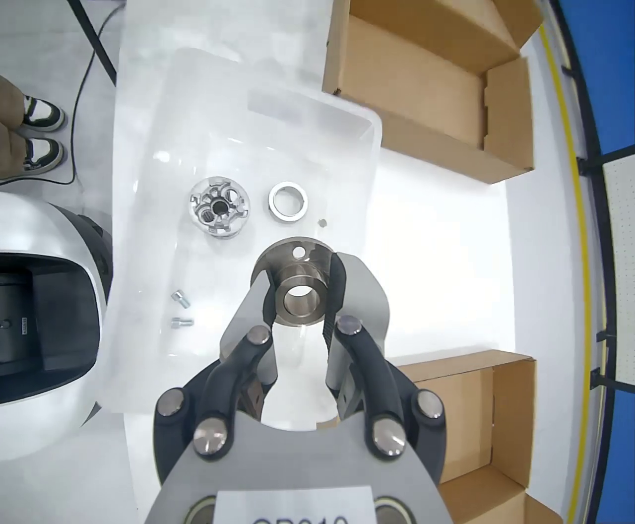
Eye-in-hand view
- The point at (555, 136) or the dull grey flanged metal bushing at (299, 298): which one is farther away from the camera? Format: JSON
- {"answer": "point at (555, 136)"}
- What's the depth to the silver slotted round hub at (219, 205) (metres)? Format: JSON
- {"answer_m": 0.222}
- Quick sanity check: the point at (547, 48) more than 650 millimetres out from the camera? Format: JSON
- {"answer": true}
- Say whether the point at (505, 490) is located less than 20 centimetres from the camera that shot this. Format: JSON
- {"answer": false}
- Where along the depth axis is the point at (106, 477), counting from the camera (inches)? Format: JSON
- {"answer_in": 24.5}
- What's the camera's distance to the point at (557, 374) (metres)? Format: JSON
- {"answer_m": 1.126}
